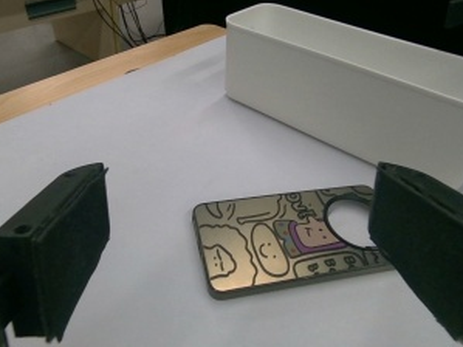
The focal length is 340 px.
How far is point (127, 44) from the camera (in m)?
1.63
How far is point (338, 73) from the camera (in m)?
0.30
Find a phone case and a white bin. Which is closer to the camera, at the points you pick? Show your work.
Phone case: pixel (271, 245), depth ≈ 24.0 cm
White bin: pixel (417, 107), depth ≈ 26.9 cm
Depths: 24.0 < 26.9
Closer: phone case
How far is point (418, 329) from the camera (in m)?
0.21
